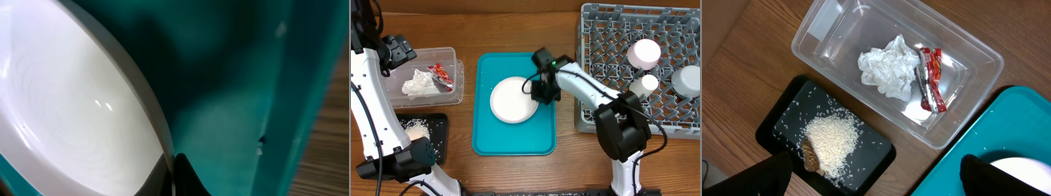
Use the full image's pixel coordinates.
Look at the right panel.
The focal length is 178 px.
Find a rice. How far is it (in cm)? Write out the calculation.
Location: (830, 142)
Endpoints: (814, 151), (857, 134)
Size in the image = √((857 − 814)² + (151 − 134)²) = 46 px
Actual size ≈ 10.9 cm
Depth = focal length × actual size ÷ size in the image = 178 × 10.9 ÷ 46 = 42.2 cm
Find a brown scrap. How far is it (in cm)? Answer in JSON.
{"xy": [810, 155], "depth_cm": 40.0}
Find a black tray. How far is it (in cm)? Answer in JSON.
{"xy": [778, 120], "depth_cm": 41.9}
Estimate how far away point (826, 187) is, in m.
0.401
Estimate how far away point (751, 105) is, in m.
0.428
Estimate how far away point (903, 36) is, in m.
0.387
